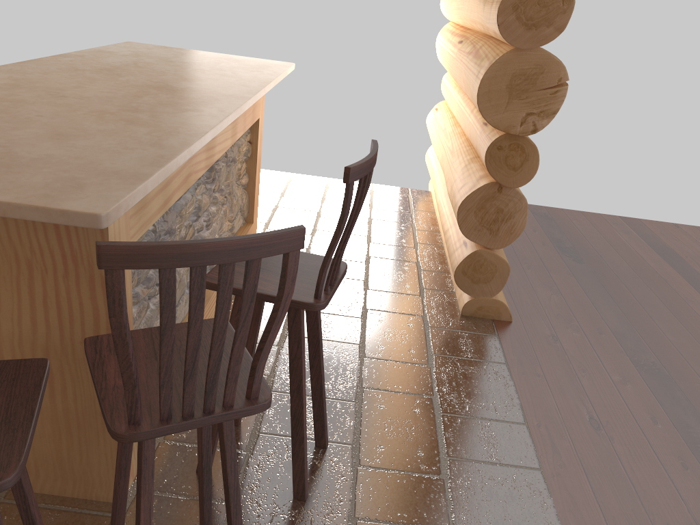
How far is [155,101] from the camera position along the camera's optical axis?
2531mm

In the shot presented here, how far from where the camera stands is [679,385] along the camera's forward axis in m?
3.37

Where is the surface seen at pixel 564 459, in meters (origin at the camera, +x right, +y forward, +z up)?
(0.95, 2.69, -0.88)

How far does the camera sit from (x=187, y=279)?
293 centimetres

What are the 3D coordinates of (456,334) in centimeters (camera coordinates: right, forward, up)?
(63, 359, -43)

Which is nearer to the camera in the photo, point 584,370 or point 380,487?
point 380,487

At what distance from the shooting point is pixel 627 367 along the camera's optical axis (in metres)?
3.48

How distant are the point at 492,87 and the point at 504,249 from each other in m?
2.03

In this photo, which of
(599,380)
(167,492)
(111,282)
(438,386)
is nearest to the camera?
(111,282)

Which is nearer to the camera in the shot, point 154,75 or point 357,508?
point 357,508

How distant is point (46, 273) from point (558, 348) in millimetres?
2816

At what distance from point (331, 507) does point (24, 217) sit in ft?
5.02

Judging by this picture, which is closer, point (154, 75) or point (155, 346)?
point (155, 346)

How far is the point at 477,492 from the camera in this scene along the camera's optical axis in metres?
2.45

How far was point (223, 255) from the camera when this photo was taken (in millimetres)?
1159

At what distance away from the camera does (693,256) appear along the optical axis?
5349 millimetres

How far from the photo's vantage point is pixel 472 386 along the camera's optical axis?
123 inches

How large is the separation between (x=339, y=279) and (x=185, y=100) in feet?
3.71

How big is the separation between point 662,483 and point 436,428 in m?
0.99

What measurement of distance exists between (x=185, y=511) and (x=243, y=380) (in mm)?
953

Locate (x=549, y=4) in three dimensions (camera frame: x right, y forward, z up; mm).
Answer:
(940, 2851, 1214)

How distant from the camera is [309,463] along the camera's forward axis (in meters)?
2.49

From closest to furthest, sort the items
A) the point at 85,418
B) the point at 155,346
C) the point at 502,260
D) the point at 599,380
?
the point at 155,346, the point at 85,418, the point at 599,380, the point at 502,260
